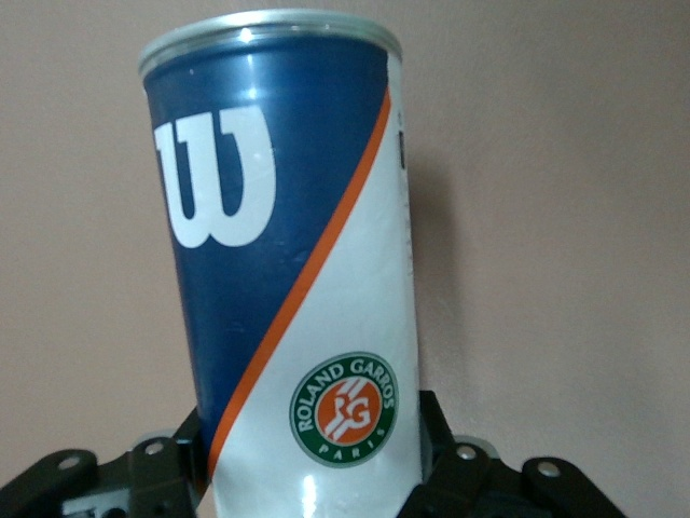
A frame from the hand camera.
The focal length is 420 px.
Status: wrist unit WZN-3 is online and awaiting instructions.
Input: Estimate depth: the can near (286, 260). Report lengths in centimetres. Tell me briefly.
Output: About 9.8 centimeters.
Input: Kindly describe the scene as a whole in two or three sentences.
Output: A Wilson-style tennis ball can in blue and white, with an orange diagonal stripe and a Roland Garros Paris emblem, stands upright in front of a plain beige wall. Black mechanical gripper parts with visible fasteners flank its lower portion on both sides.
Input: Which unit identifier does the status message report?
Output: WZN-3
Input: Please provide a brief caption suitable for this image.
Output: Roland Garros can between black gripper jaws
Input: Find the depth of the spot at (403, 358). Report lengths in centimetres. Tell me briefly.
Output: About 11.5 centimeters.
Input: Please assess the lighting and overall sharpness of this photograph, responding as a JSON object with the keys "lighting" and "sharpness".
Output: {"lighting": "dim, with small bright reflections", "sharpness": "slightly soft, but large details are legible"}
